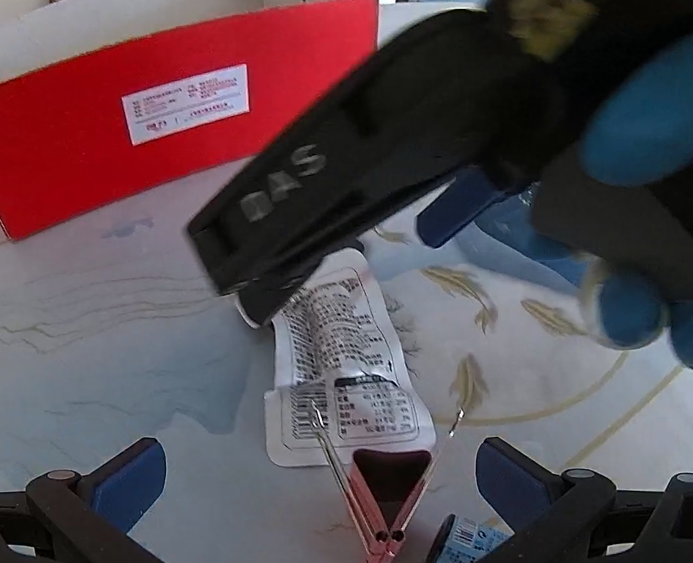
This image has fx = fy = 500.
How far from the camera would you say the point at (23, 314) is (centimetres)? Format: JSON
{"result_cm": 23.9}

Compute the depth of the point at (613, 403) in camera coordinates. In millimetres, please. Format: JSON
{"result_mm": 213}

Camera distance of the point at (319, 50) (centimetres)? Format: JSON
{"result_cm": 30.7}

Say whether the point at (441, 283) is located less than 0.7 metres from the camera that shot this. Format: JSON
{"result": true}

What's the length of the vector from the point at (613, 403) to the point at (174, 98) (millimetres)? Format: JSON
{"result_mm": 298}

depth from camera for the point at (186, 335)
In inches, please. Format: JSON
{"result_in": 9.2}

